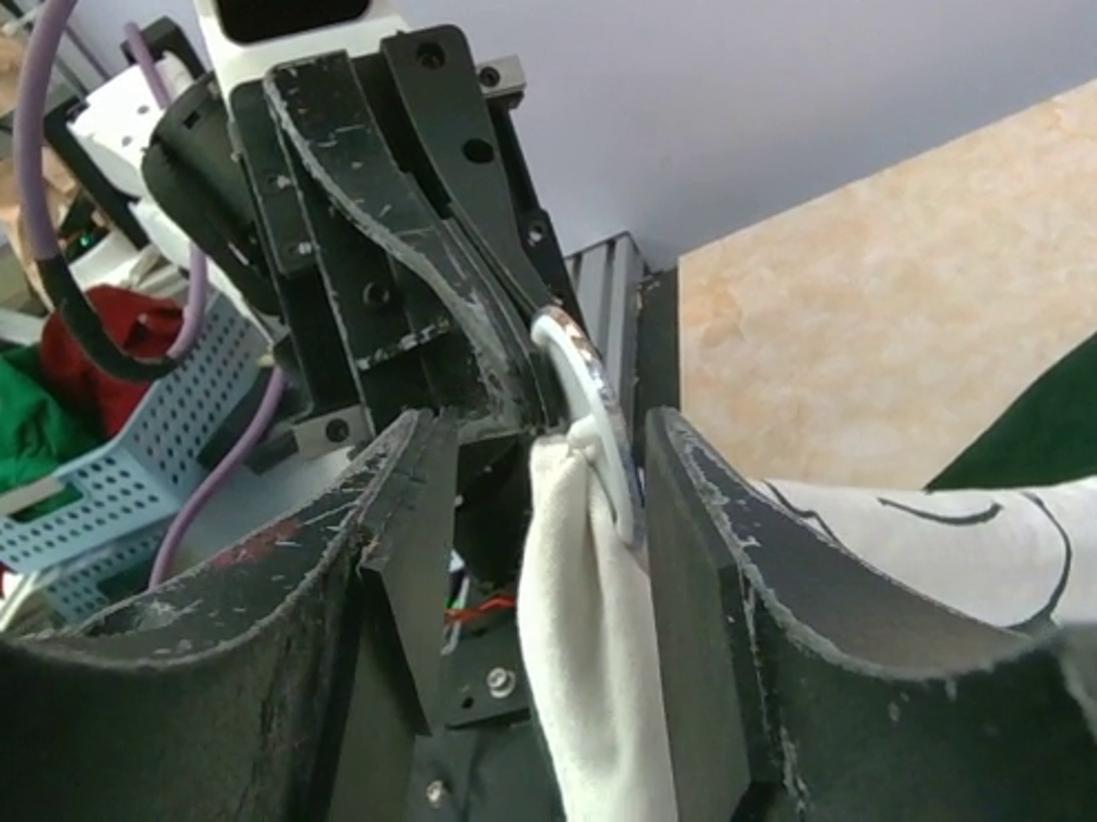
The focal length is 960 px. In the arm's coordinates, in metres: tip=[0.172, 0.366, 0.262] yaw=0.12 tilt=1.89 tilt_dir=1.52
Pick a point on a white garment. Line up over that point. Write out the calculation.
White garment: at (585, 609)
Where the gripper would land: (576, 477)
Error right in the image ≈ -0.007 m
Error up in the image ≈ -0.012 m
Image right, in the arm's axes = (cos(yaw), sin(yaw)) = (cos(0.12), sin(0.12)) = (0.993, 0.120)
Image up, in the arm's axes = (-sin(yaw), cos(yaw)) = (-0.120, 0.993)
Move = error right × image right + error up × image up = -0.007 × (0.993, 0.120) + (-0.012) × (-0.120, 0.993) = (-0.006, -0.013) m
Goal = tip + move = (0.172, 0.366) + (-0.006, -0.013) = (0.166, 0.353) m
Length of the move = √((-0.006)² + (-0.013)²) = 0.014 m
Lined up to begin with (within 0.02 m)? 0.014 < 0.02, so yes
